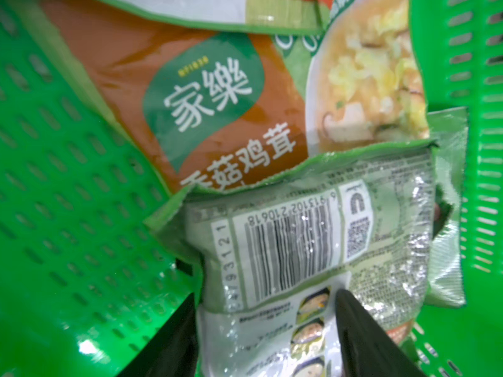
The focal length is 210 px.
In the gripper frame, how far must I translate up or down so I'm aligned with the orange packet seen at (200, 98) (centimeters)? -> 8.0 cm up
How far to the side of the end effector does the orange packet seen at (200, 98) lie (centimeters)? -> 2.3 cm to the left
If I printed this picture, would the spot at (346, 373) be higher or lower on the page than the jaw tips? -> lower
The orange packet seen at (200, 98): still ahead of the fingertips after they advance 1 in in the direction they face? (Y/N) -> N
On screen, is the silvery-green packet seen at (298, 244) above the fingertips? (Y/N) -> Y
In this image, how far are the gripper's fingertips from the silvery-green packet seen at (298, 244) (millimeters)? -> 40 mm
